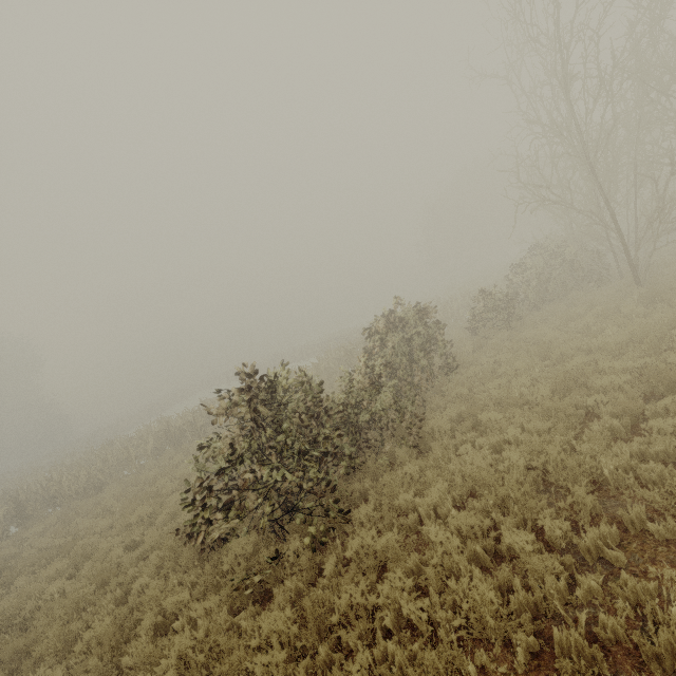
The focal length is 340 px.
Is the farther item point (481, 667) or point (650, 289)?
point (650, 289)

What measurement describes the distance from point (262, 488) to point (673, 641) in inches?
218

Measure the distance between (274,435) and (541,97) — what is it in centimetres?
1947

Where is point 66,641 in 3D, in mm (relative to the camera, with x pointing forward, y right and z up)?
(6422, -5168, -5770)

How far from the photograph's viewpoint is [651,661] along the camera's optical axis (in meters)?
3.07

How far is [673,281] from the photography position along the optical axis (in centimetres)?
1144

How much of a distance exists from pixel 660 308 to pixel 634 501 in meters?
8.68

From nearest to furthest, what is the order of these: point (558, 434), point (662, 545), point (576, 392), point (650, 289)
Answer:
point (662, 545), point (558, 434), point (576, 392), point (650, 289)

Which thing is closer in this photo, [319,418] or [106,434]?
[319,418]

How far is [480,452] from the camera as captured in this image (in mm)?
6953

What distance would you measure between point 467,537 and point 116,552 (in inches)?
362

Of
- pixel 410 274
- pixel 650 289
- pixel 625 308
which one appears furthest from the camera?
pixel 410 274

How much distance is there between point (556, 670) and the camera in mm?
3406

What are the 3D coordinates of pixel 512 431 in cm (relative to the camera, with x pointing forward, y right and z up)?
(700, 362, -194)

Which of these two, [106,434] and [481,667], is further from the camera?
[106,434]

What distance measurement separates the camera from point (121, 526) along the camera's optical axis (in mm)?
10562

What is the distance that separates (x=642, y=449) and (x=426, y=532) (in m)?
3.77

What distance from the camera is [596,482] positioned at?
549cm

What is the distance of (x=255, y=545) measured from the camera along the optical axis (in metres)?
6.86

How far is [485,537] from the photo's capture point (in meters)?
5.32
